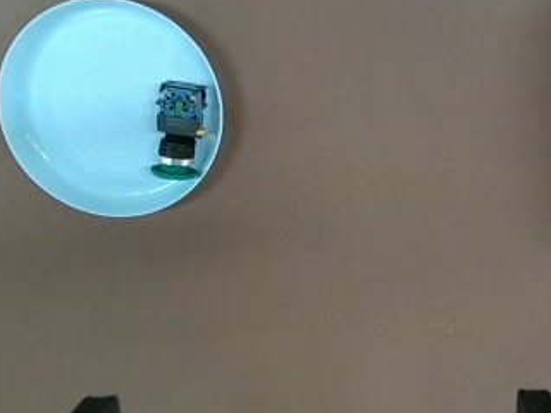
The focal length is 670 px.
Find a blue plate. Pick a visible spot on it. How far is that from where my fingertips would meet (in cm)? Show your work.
Where the fingertips would meet: at (323, 404), depth ≈ 16.4 cm
Blue plate: at (86, 67), depth ≈ 55.4 cm
Ahead = object depth − fingertip depth = 55.4 − 16.4 = 39.0 cm
Right of the fingertips ≈ -22.2 cm
Down from the fingertips ≈ -13.2 cm
Total distance = √(ahead² + right² + down²) = √(39.0² + (-22.2)² + (-13.2)²) = 46.8 cm
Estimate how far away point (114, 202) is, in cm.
57.8
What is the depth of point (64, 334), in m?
0.62
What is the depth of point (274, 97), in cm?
56.6
